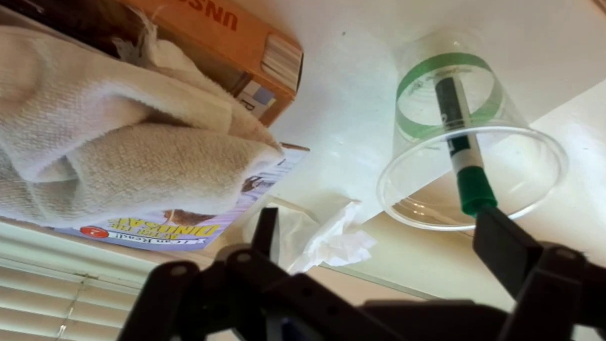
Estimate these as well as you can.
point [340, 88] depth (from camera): 11.2 inches
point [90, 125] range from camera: 6.8 inches
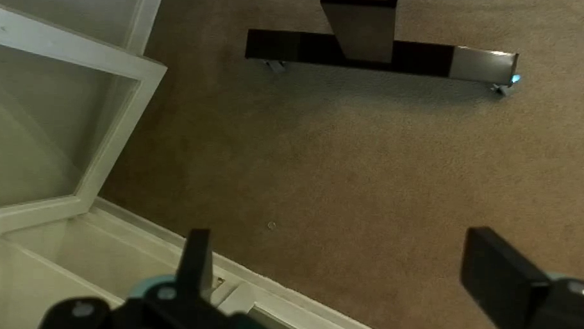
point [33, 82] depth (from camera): 31.6 inches
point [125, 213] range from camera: 45.5 inches
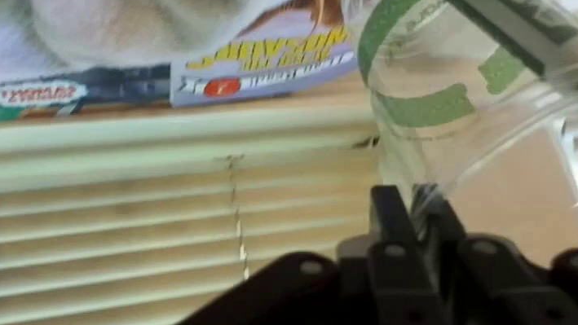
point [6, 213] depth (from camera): 17.1 inches
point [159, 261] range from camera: 17.4 inches
